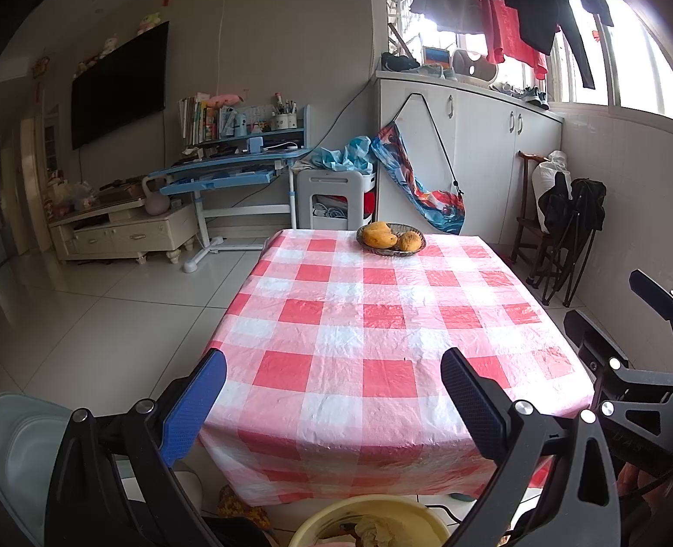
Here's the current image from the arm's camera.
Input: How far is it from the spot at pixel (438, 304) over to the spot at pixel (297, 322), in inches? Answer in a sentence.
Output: The Euclidean distance from the spot at pixel (438, 304) to the spot at pixel (297, 322) measures 8 inches.
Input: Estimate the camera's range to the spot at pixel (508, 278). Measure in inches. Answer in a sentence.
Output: The spot at pixel (508, 278) is at a depth of 17 inches.
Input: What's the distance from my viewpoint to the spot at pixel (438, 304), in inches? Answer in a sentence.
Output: The z-distance from the camera to the spot at pixel (438, 304) is 15 inches.
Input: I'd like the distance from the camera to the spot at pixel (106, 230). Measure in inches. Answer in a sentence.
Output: The camera depth at the spot at pixel (106, 230) is 52 inches.
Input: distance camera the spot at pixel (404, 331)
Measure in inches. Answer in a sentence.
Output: The camera sees the spot at pixel (404, 331) at a depth of 13 inches.
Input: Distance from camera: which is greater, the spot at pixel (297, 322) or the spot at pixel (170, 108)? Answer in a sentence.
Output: Comparing the spot at pixel (170, 108) and the spot at pixel (297, 322), the more distant object is the spot at pixel (170, 108).
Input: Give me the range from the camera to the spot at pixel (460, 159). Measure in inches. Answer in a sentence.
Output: The range from the camera to the spot at pixel (460, 159) is 49 inches.
